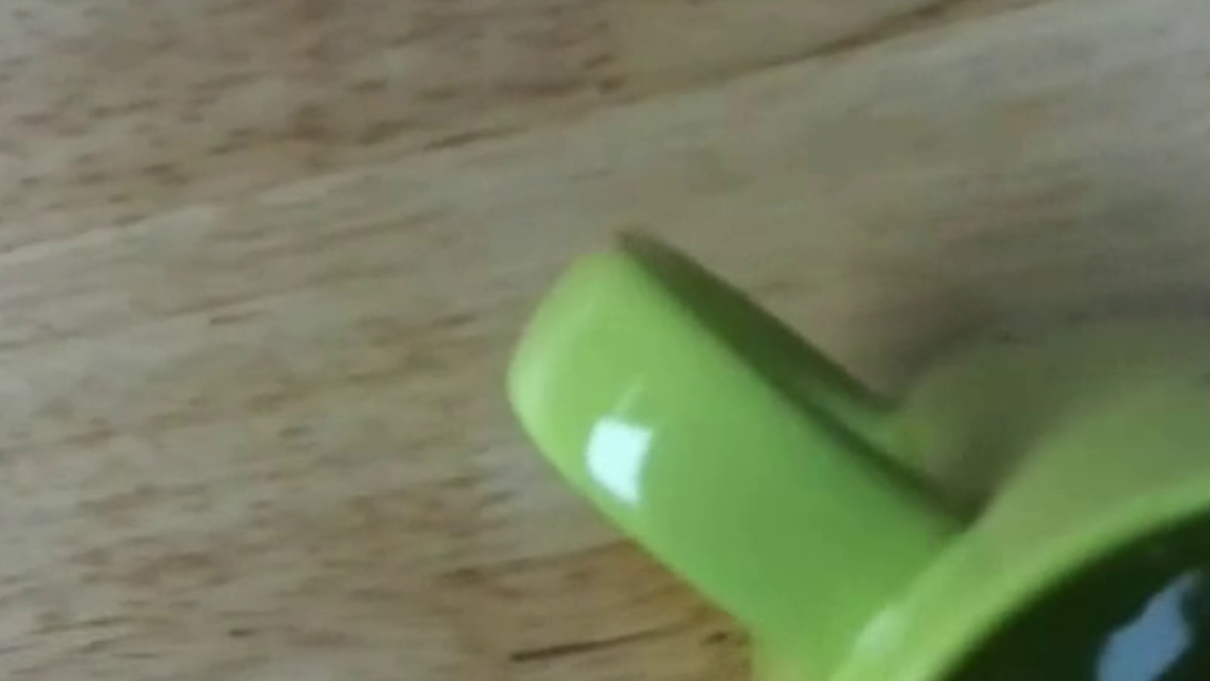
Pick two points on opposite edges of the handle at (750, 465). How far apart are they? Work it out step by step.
Real size ≈ 3.8 cm
Edges: (548, 298), (900, 589)
Size in pixels = √((900 − 548)² + (589 − 298)²) = 457 px
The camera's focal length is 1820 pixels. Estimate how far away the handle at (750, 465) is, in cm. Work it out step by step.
Distance = focal length × real size ÷ size in pixels = 1820 × 3.8 ÷ 457 = 15.1 cm
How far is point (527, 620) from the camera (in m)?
0.228
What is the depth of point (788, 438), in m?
0.145
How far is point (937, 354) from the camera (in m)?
0.214
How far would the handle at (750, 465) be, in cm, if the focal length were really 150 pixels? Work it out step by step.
Distance = focal length × real size ÷ size in pixels = 150 × 3.8 ÷ 457 = 1.2 cm
